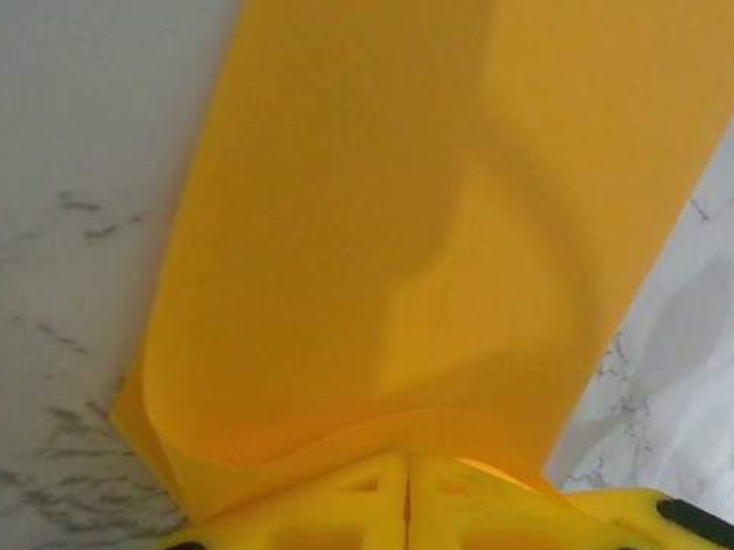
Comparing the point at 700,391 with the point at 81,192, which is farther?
the point at 700,391

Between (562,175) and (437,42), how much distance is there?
34mm

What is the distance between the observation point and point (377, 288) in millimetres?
73

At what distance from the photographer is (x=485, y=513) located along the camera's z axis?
0.069m

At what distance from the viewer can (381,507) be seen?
0.071 metres

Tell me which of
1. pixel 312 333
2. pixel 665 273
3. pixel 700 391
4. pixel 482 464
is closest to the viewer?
pixel 312 333

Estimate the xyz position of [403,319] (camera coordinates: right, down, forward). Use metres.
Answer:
(0.005, 0.006, 0.078)

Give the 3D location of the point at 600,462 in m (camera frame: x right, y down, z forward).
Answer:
(0.062, 0.050, 0.156)

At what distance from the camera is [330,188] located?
6.3cm

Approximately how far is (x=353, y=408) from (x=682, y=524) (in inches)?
2.69

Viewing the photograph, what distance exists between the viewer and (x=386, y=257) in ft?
0.235

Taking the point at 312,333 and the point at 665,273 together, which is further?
the point at 665,273

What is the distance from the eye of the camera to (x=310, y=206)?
0.062 metres

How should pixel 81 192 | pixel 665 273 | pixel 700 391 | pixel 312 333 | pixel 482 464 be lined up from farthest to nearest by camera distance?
pixel 700 391 > pixel 665 273 > pixel 482 464 > pixel 312 333 > pixel 81 192

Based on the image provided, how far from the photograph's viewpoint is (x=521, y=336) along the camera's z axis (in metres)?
0.099

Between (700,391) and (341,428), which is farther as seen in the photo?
(700,391)

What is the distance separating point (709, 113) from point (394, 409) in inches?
3.38

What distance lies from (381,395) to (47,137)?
0.170 ft

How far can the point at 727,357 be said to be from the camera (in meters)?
0.205

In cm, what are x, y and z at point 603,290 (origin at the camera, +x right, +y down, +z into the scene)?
(4.5, 0.3, 11.4)

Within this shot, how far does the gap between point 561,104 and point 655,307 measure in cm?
7.6

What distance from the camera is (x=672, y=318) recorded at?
14.9 centimetres
